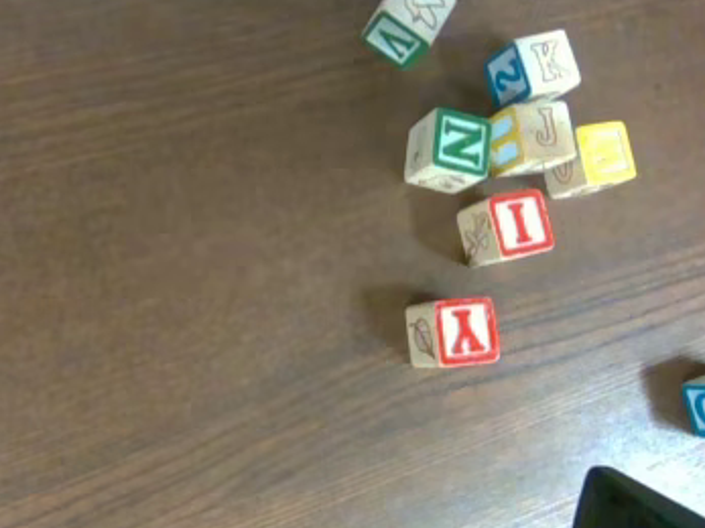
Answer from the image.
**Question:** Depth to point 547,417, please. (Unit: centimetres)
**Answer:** around 35.7cm

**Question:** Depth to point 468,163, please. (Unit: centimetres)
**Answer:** around 32.8cm

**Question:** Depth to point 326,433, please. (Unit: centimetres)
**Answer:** around 31.4cm

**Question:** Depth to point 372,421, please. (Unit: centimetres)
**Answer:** around 32.3cm

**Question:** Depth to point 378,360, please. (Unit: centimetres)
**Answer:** around 32.9cm

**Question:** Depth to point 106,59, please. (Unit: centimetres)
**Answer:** around 30.6cm

